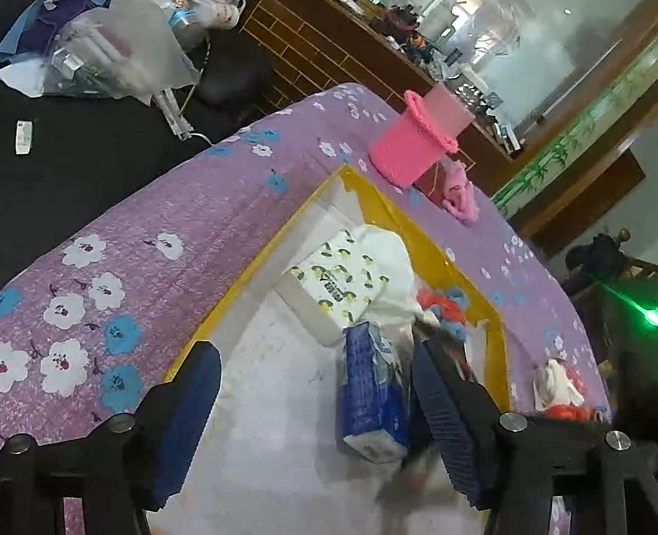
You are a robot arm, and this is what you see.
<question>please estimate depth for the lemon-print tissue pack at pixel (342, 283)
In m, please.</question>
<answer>0.250 meters</answer>
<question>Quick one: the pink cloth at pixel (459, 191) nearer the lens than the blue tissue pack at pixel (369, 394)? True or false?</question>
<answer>False</answer>
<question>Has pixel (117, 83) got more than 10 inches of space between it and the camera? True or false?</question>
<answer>True</answer>
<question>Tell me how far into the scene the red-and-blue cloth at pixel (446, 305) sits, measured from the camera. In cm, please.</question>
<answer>32.3 centimeters</answer>
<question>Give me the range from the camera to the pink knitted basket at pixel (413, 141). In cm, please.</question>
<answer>45.2 centimeters</answer>
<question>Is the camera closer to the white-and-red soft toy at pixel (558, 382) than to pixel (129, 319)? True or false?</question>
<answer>False</answer>
